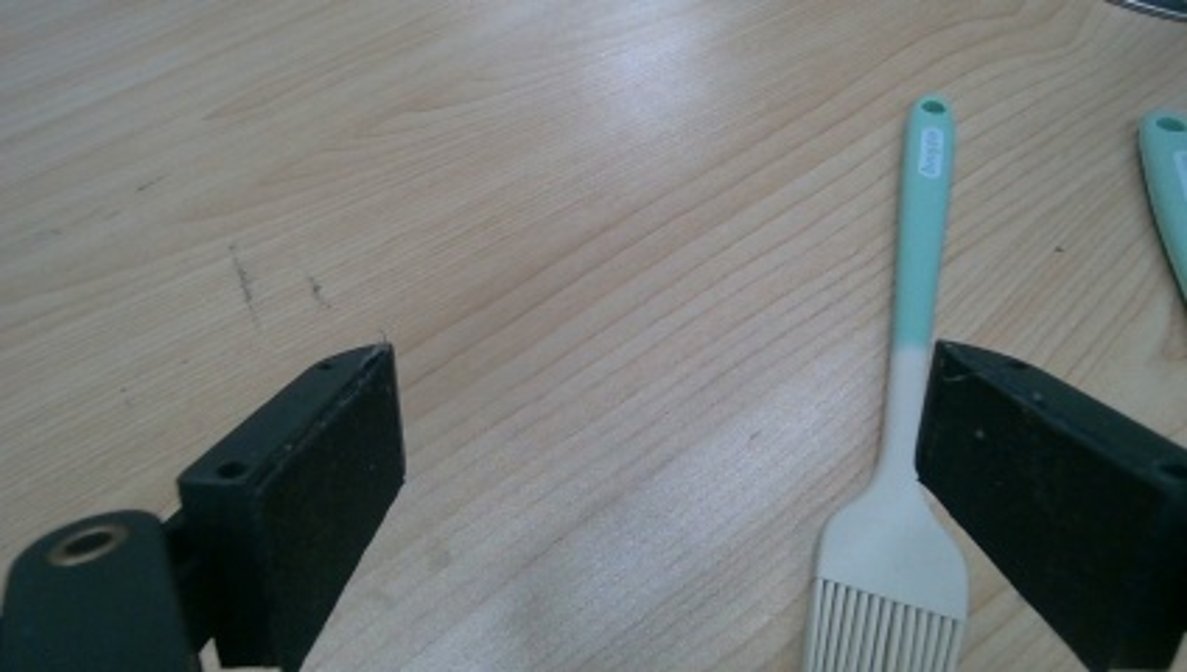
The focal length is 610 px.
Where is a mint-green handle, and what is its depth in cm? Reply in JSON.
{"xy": [928, 144], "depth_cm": 19.8}
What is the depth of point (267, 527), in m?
0.062
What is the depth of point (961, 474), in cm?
8.6
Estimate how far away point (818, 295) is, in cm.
18.0
